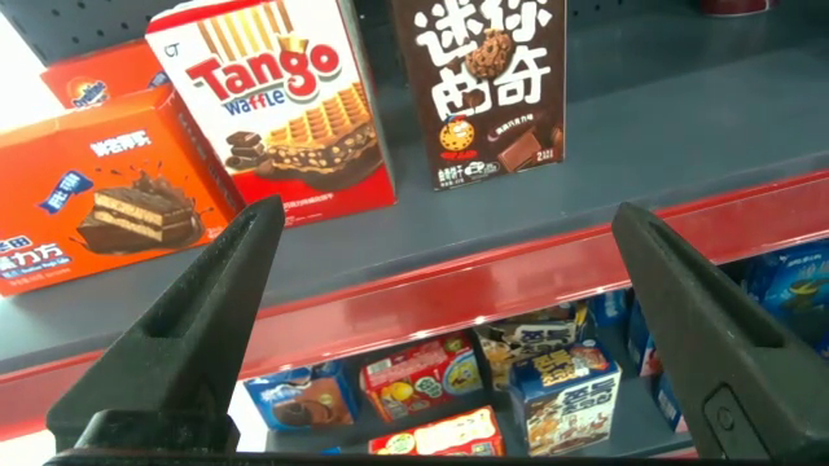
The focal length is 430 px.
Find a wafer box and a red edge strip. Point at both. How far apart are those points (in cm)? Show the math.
Wafer box: pixel (261, 57), depth ≈ 20.9 cm
Red edge strip: pixel (485, 286), depth ≈ 23.9 cm
Difference in the image plane ≈ 16.3 cm
Depth difference = 23.9 - 20.9 = 3.0 cm
Total distance = √(difference in the image plane² + depth difference²) = √(16.3² + 3.0²) = 16.6 cm
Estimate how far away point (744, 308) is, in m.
0.08
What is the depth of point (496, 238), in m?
0.24
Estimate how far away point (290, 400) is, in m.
0.54
